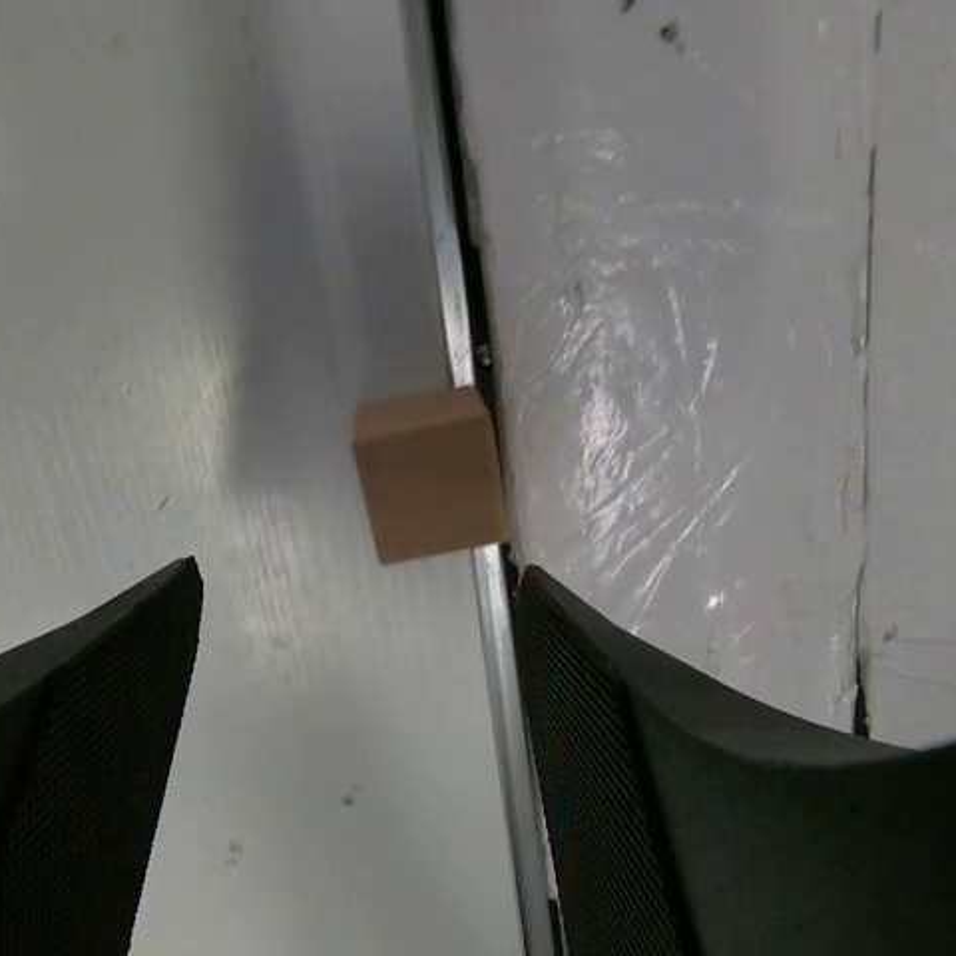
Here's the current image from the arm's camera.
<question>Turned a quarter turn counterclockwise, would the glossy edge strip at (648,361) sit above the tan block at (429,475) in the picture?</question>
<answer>yes</answer>
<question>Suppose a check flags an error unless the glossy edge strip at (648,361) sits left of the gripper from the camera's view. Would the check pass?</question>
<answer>no</answer>
